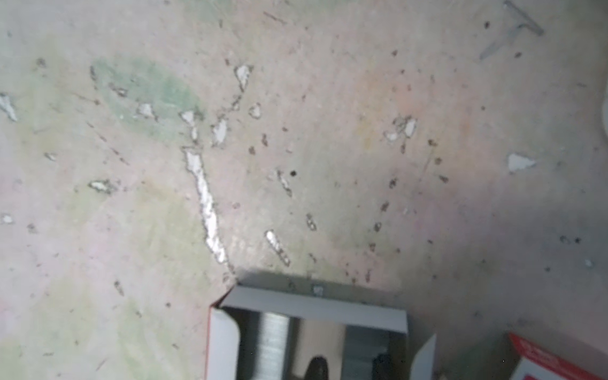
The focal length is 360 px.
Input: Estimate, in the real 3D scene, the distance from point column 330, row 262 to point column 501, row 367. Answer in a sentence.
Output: I'd say 5.5 cm.
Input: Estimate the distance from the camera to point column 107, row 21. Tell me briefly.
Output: Depth: 10.6 cm.
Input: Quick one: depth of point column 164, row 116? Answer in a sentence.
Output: It's 10.8 cm away.
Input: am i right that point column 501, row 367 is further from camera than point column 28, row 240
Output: no
